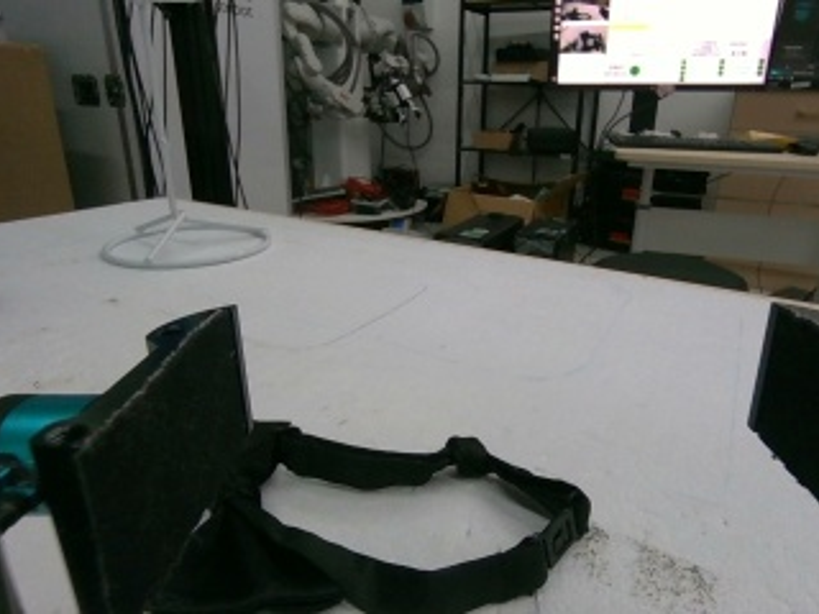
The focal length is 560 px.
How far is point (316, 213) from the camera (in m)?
3.08
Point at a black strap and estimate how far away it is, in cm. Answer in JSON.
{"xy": [321, 574], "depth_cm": 15.5}
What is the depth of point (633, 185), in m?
2.73
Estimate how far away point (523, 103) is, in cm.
329.1
